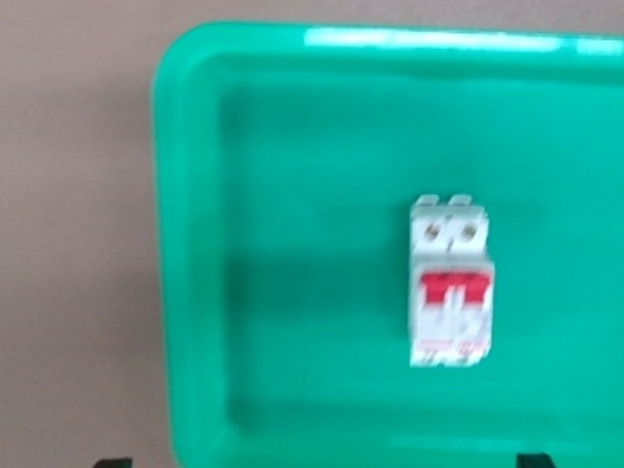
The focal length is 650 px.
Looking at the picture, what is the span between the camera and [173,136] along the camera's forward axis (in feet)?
1.072

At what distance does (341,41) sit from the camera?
0.996 feet

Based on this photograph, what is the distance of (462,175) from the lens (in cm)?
34.2

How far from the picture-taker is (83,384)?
1.322 feet

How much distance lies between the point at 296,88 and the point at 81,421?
0.244 metres

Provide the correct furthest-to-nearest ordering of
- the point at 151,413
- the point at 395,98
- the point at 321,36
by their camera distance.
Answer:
the point at 151,413
the point at 395,98
the point at 321,36

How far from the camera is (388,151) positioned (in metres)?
0.343

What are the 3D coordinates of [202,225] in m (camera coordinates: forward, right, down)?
(0.351, -0.058, -0.004)

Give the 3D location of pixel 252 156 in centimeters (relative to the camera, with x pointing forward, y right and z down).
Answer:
(35.2, -3.1, -4.1)

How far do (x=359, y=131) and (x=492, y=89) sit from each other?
0.236 feet

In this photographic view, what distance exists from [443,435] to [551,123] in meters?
0.194

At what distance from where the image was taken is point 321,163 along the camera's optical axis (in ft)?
1.143

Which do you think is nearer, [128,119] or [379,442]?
[128,119]

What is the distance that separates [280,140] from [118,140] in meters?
0.088

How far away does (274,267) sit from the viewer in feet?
1.209

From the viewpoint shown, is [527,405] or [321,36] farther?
[527,405]

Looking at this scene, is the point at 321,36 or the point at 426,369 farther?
the point at 426,369

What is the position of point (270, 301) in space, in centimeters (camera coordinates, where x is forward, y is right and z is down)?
(37.5, -2.3, 3.8)

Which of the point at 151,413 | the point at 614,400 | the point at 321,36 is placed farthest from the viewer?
the point at 151,413

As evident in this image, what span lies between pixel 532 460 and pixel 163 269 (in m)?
0.245

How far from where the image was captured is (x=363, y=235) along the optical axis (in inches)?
14.08

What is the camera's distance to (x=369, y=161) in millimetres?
345

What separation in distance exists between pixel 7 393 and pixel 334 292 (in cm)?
21.2
